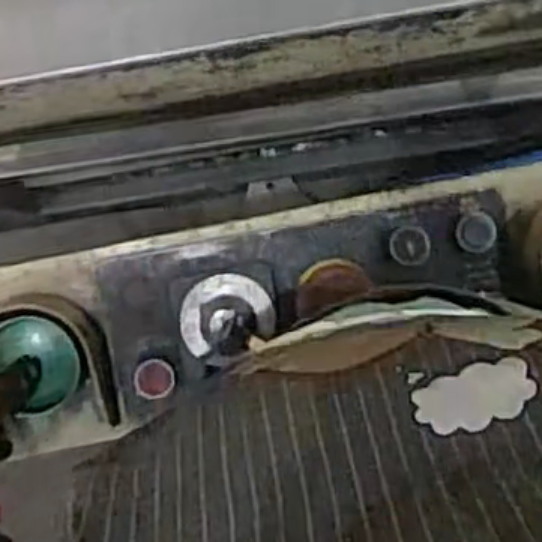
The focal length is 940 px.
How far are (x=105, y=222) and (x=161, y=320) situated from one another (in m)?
0.834

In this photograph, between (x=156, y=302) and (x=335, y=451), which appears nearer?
(x=335, y=451)

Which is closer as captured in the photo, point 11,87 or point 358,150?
point 11,87

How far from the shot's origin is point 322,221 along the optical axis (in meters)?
0.693

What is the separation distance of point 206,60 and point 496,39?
222mm

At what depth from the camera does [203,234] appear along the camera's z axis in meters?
0.697

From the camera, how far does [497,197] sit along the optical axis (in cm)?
69.4

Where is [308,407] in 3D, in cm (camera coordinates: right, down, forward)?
(1.4, 5.1, 35.5)

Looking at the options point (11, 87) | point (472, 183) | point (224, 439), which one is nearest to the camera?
point (224, 439)

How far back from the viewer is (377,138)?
1.441 metres

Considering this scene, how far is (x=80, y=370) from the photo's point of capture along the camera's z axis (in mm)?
670

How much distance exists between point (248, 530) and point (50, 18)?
40.0 cm

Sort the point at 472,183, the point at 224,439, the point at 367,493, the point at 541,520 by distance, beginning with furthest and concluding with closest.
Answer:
the point at 472,183 → the point at 224,439 → the point at 367,493 → the point at 541,520

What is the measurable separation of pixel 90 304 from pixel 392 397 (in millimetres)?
392

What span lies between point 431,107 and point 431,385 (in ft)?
1.835

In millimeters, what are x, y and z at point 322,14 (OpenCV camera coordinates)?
(35, -176, 634)

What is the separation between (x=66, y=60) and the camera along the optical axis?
60.9cm

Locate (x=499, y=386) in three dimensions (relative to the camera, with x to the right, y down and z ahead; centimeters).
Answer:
(8.3, 4.2, 34.2)

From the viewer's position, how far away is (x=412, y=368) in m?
0.358

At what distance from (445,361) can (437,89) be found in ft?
1.768

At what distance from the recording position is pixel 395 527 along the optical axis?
0.303 metres

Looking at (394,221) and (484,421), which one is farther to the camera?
(394,221)

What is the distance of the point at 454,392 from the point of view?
1.135 feet
